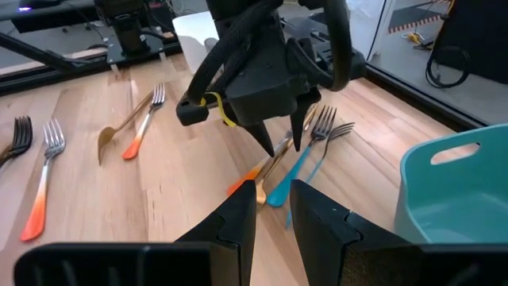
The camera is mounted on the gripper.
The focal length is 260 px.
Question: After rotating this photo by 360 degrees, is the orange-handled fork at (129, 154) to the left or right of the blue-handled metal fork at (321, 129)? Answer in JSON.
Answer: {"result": "left"}

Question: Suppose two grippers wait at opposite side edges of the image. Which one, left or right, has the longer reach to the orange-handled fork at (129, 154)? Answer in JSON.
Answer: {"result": "right"}

